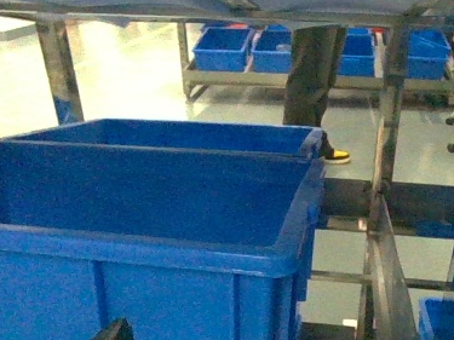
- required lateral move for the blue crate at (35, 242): left
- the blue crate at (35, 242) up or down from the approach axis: down
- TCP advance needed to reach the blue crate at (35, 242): 200 mm
